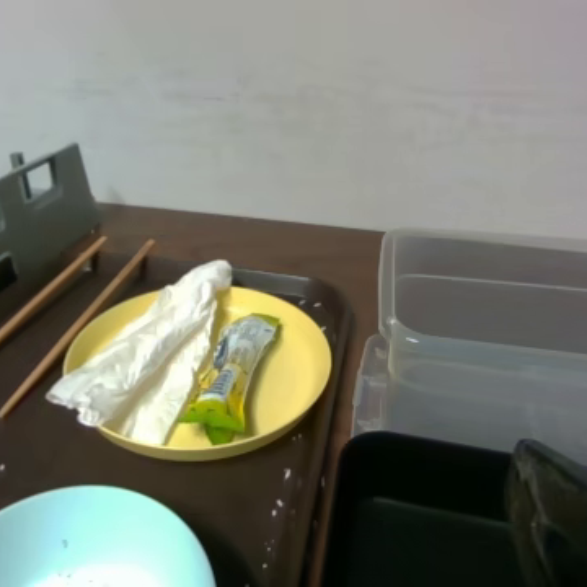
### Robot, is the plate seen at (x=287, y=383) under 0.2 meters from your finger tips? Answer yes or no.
No.

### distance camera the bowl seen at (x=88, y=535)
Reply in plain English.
In this image, the depth of the bowl seen at (x=88, y=535) is roughly 0.242 meters.

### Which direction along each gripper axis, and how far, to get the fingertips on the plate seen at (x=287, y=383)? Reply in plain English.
The fingertips will meet the plate seen at (x=287, y=383) after a gripper-frame move of 0.032 meters to the right, 0.136 meters down and 0.230 meters forward.

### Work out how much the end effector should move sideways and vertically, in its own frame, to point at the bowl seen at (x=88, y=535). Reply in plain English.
In the tool frame, pointing the fingers straight at the bowl seen at (x=88, y=535) calls for a shift of 0.069 meters to the left and 0.132 meters down.

